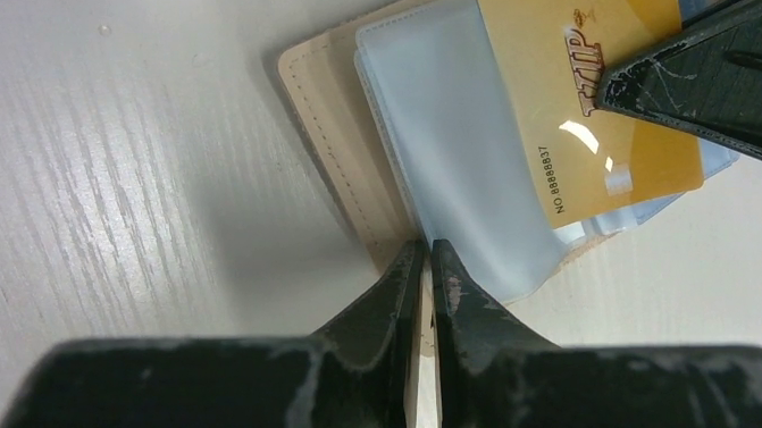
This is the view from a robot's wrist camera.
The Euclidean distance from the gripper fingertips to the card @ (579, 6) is 3in.
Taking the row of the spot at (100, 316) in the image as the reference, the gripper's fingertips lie above it.
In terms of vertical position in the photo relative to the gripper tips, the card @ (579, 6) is further up.
